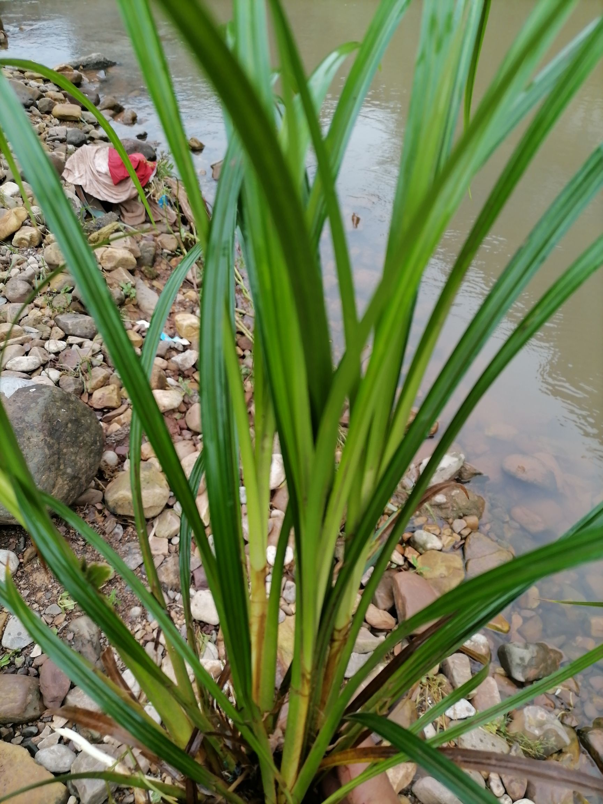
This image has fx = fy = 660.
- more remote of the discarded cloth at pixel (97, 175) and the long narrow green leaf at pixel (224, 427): the discarded cloth
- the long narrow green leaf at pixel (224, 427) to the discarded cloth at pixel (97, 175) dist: 1.80 meters
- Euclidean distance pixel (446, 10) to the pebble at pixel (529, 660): 1.11 meters
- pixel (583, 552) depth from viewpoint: 0.48 meters
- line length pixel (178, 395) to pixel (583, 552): 1.11 meters
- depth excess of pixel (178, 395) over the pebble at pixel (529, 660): 0.24 meters
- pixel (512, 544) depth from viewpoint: 1.48 meters
